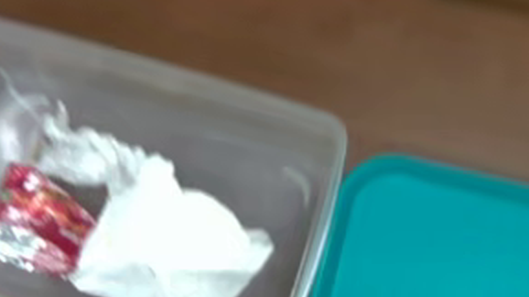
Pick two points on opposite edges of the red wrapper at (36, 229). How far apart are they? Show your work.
Real size ≈ 6.6 cm
Opposite edges: (22, 266), (55, 185)
Apparent size = √((55 − 22)² + (266 − 185)²) = 87 px
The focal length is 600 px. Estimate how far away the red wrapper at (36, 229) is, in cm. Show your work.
Depth = focal length × real size ÷ apparent size = 600 × 6.6 ÷ 87 = 45.5 cm
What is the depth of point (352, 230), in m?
0.500
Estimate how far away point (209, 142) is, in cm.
51.6
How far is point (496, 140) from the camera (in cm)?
54.1
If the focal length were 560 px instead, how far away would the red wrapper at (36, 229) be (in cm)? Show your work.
Depth = focal length × real size ÷ apparent size = 560 × 6.6 ÷ 87 = 42.5 cm
